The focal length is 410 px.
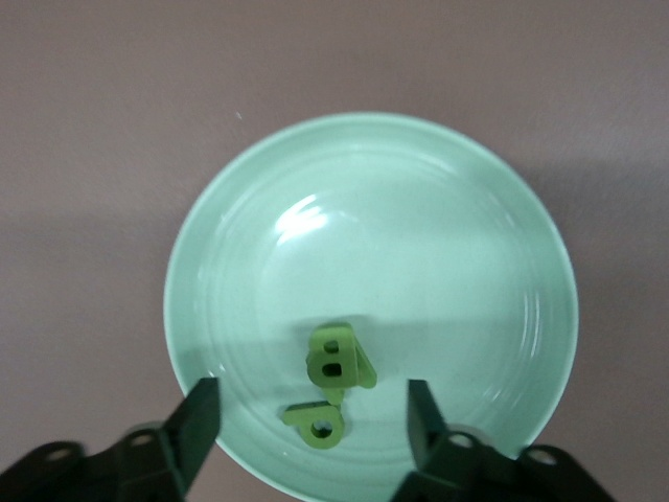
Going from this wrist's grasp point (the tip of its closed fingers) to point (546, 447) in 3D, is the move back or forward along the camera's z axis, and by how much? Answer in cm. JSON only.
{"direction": "back", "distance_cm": 6.1}

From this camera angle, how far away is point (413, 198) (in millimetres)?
204

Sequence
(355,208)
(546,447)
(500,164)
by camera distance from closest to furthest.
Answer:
(546,447) → (500,164) → (355,208)

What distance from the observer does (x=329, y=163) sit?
0.665 ft

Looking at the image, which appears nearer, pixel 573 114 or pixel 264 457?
pixel 573 114

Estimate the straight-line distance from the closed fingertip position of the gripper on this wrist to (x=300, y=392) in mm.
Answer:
65

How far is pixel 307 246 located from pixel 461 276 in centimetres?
8.1

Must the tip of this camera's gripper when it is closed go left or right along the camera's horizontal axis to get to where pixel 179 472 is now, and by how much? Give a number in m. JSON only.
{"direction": "left", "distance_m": 0.036}

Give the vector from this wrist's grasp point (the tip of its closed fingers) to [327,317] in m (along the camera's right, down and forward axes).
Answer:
(0.005, -0.029, 0.055)

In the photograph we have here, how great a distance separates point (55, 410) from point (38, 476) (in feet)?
0.64

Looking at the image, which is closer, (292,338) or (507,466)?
(507,466)

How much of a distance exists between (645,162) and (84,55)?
0.29 m

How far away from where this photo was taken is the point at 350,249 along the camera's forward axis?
21.3cm

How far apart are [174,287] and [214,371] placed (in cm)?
5.3

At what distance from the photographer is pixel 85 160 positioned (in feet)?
0.74

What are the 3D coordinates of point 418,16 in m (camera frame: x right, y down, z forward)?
(0.040, -0.118, 0.198)

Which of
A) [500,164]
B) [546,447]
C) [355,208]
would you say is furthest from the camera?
[355,208]

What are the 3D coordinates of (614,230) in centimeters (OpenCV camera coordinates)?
(14.0, -1.3, 20.3)

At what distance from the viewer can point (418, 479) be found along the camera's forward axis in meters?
0.09

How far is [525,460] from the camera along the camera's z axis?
101 millimetres

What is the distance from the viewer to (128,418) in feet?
0.81

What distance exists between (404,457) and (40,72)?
0.951 ft

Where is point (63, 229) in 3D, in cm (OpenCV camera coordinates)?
(-15.9, -1.5, 23.3)

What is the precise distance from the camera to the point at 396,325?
0.709ft

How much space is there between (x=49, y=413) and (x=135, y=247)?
0.12 m

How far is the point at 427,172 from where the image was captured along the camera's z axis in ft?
0.65
